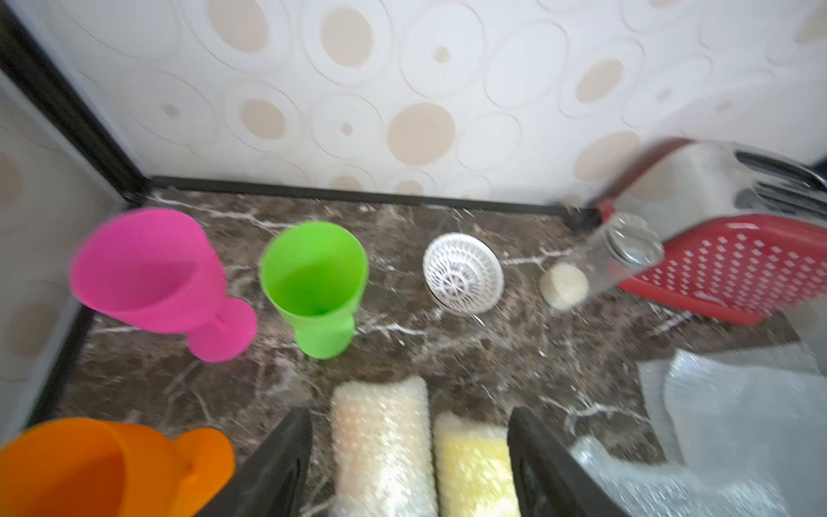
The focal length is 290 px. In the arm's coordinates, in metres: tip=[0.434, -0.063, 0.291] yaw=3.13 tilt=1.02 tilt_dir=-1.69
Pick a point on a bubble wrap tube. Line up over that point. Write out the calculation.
Bubble wrap tube: pixel (380, 413)
Spot straight below the gripper: (370, 437)
Gap right in the picture ≈ 0.007 m
Gap up in the picture ≈ 0.017 m
Picture right, in the arm's axes = (cos(yaw), sin(yaw)) = (cos(3.13), sin(3.13)) = (-1.000, 0.012)
Picture up, in the arm's axes = (-sin(yaw), cos(yaw)) = (-0.012, -1.000)
Move = gap right × picture right + gap up × picture up = 0.007 × (-1.000, 0.012) + 0.017 × (-0.012, -1.000) = (-0.007, -0.017) m
New position = tip + move = (0.434, -0.063) + (-0.007, -0.017) = (0.427, -0.080) m
Length of the move = √((-0.007)² + (-0.017)²) = 0.018 m
Lined up to begin with (within 0.02 m)? 0.018 < 0.02, so yes
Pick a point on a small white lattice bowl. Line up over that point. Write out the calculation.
Small white lattice bowl: pixel (461, 264)
Spot straight below the gripper: (370, 437)
Gap right in the picture ≈ 0.125 m
Gap up in the picture ≈ 0.212 m
Picture right, in the arm's axes = (cos(yaw), sin(yaw)) = (cos(3.13), sin(3.13)) = (-1.000, 0.012)
Picture up, in the arm's axes = (-sin(yaw), cos(yaw)) = (-0.012, -1.000)
Move = gap right × picture right + gap up × picture up = 0.125 × (-1.000, 0.012) + 0.212 × (-0.012, -1.000) = (-0.128, -0.210) m
New position = tip + move = (0.434, -0.063) + (-0.128, -0.210) = (0.306, -0.273) m
Length of the move = √((-0.128)² + (-0.210)²) = 0.246 m
Lined up to begin with (within 0.02 m)? 0.246 ≥ 0.02, so no
